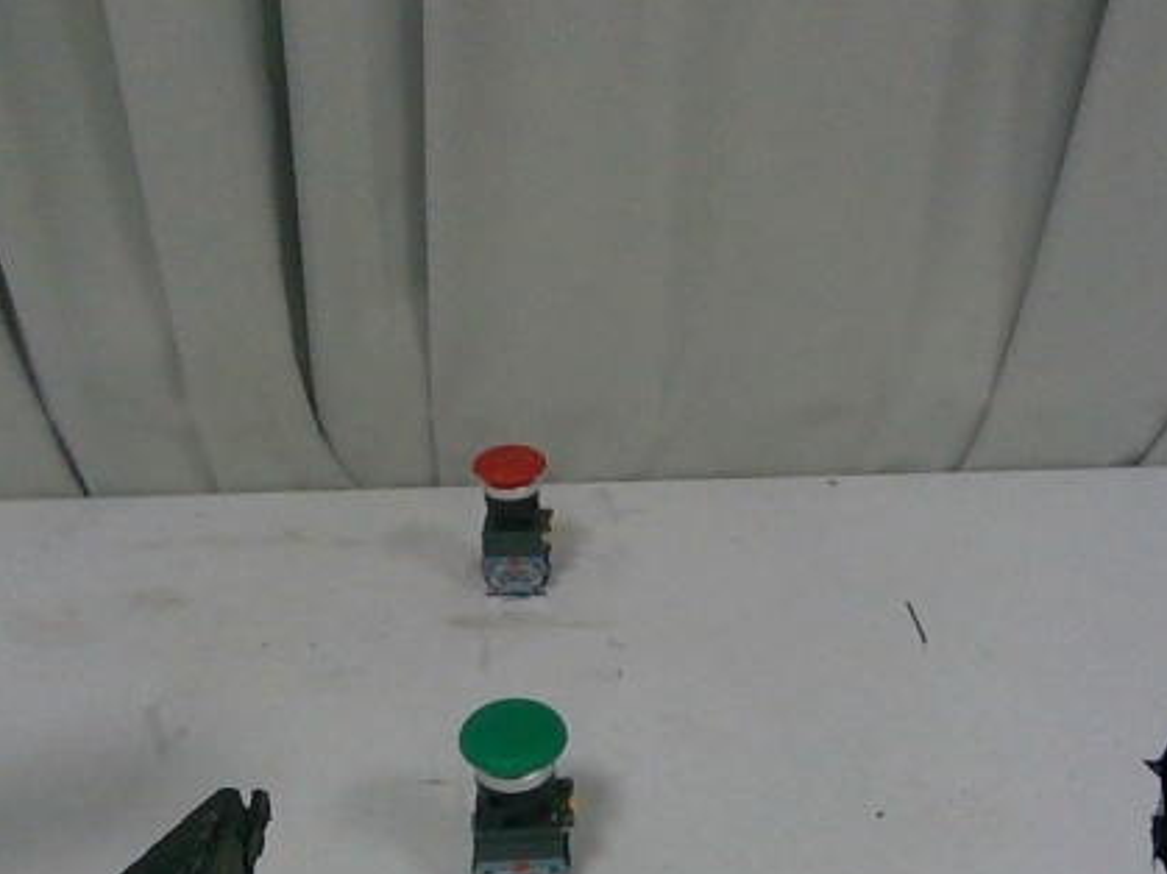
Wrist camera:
Q: If the red button near (513,463) gets picked up only if it is not closer to the camera than the green button near (513,739), does the red button near (513,463) get picked up?
A: Yes.
Q: If a radar at the camera scanned the scene, which of the red button near (513,463) or the green button near (513,739) would give the shorter echo delay?
A: The green button.
Q: If this photo were turned upside down, which would then appear higher in it: the red button near (513,463) or the green button near (513,739)?
A: The green button.
